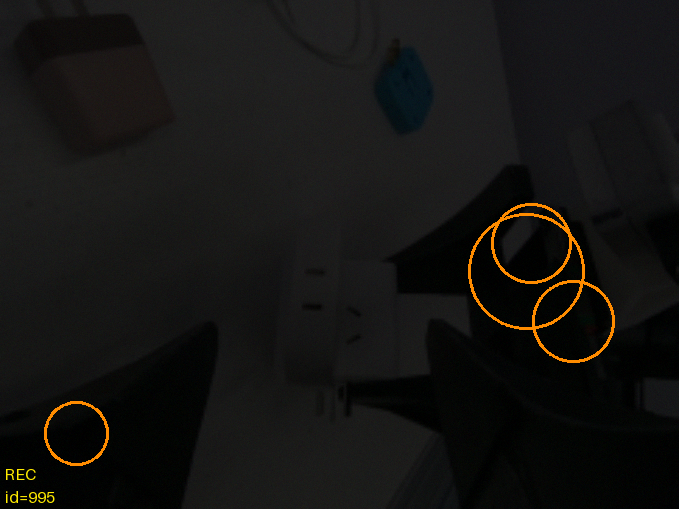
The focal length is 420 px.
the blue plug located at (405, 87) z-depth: 345 millimetres
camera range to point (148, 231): 194 millimetres
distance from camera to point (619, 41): 540 millimetres
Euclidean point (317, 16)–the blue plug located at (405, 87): 94 millimetres
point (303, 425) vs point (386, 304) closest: Point (386, 304)
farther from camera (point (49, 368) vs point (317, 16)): Point (317, 16)
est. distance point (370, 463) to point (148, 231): 240 millimetres
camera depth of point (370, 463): 318 millimetres
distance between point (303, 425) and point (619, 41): 617 millimetres
